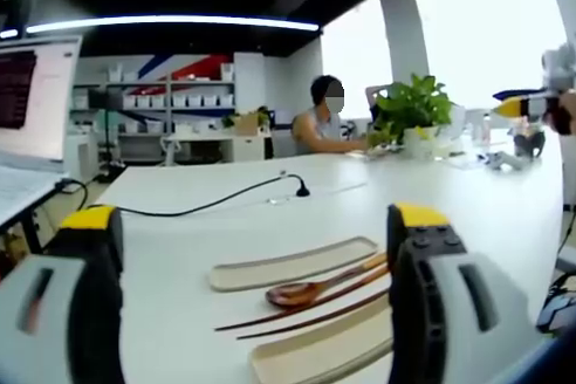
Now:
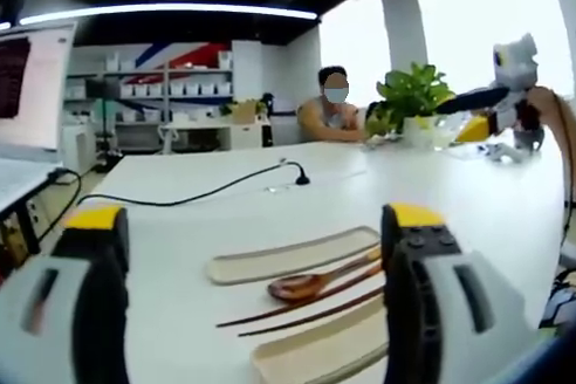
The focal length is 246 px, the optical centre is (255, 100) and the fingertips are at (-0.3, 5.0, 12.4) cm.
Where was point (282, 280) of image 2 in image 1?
[280, 287]
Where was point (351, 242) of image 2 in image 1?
[348, 252]
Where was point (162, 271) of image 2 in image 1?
[162, 278]
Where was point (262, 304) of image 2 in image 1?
[260, 309]
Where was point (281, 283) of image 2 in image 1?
[279, 291]
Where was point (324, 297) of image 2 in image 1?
[320, 304]
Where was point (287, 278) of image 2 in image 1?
[285, 285]
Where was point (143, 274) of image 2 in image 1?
[143, 281]
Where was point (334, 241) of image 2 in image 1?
[331, 251]
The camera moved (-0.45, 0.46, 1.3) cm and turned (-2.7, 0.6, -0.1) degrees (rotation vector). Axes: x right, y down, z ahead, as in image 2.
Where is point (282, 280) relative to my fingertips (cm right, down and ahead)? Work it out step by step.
In image 1: (280, 287)
Lens distortion: too large to triangulate
Depth by eye ≈ 20.5 cm
Right of the camera ≈ 2.9 cm
Down from the camera ≈ 18.8 cm
From the fingertips = (right, down, depth) - fingertips = (2.9, 18.8, 20.5) - (-0.3, 5.0, 12.4) = (3.2, 13.8, 8.1) cm
Between the fingers? no
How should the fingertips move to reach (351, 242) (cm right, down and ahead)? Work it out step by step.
In image 1: (348, 252)
Lens distortion: too large to triangulate
Depth by eye ≈ 28.9 cm
Right of the camera ≈ 13.8 cm
Down from the camera ≈ 20.4 cm
From the fingertips = (right, down, depth) - fingertips = (13.8, 20.4, 28.9) - (-0.3, 5.0, 12.4) = (14.1, 15.4, 16.5) cm
Between the fingers? no
